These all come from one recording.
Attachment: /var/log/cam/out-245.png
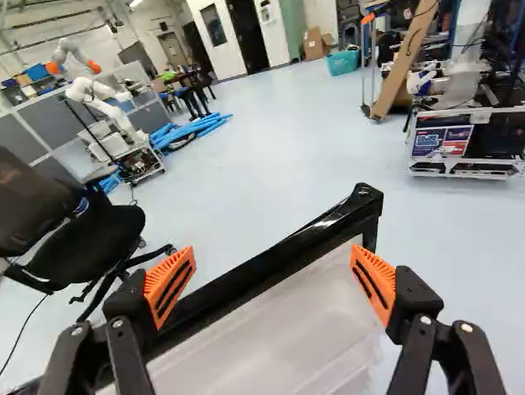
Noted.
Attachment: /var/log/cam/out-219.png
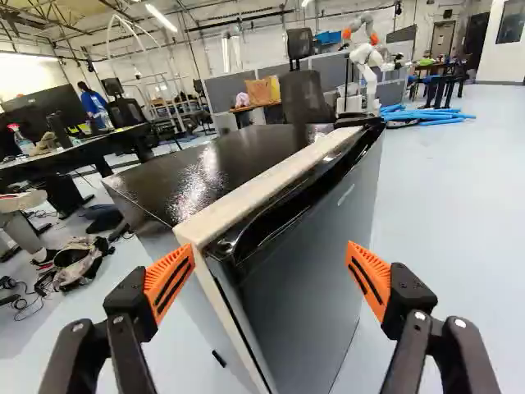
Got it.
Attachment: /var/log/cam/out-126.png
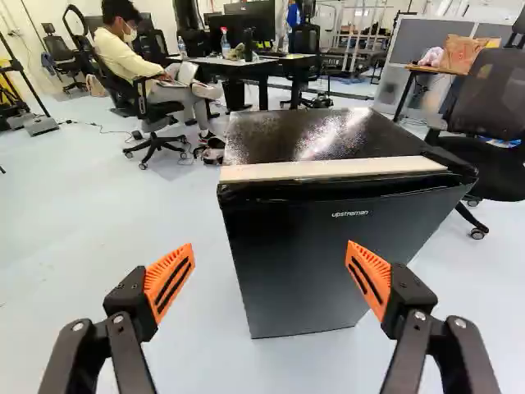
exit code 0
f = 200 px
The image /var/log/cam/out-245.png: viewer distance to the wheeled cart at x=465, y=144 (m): 1.02
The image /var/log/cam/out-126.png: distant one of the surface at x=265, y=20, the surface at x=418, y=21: surface at x=418, y=21
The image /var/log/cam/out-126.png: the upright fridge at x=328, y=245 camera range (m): 0.43
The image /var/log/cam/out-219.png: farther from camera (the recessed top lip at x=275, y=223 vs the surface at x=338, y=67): surface at x=338, y=67
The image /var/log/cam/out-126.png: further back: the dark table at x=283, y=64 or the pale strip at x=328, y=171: dark table
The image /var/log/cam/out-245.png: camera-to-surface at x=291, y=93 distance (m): 3.70
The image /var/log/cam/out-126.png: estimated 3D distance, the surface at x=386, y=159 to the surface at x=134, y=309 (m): 0.45
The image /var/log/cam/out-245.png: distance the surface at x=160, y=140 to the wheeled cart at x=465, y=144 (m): 3.51
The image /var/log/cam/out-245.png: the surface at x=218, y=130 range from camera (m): 3.36
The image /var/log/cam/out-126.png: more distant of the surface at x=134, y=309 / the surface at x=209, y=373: surface at x=209, y=373
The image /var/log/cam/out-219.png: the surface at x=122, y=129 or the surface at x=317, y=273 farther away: surface at x=122, y=129
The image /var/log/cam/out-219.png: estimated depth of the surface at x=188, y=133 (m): 5.45
